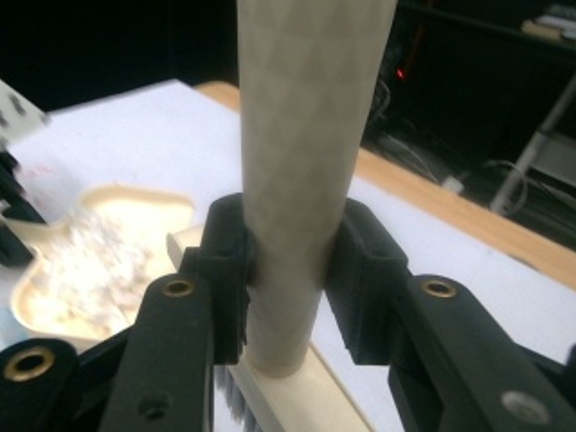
Of point column 9, row 382 and point column 425, row 40, is the latter farther from the camera? -> Yes
depth of point column 504, row 200
Report lengths in millimetres. Leave out the unit. -> 1583
Estimate the distance between the camera and point column 465, row 18. Report lengths in millimetres. Leave out the unit. -> 1014
Give the depth of point column 558, row 353 relative to the camera. Report lengths in millimetres. Leave out the unit. -> 326
point column 8, row 297 or point column 427, row 47 nearer to camera -> point column 8, row 297
Any idea how far point column 9, row 382 is from point column 504, row 200, in millimetres? Leave out the unit. -> 1764
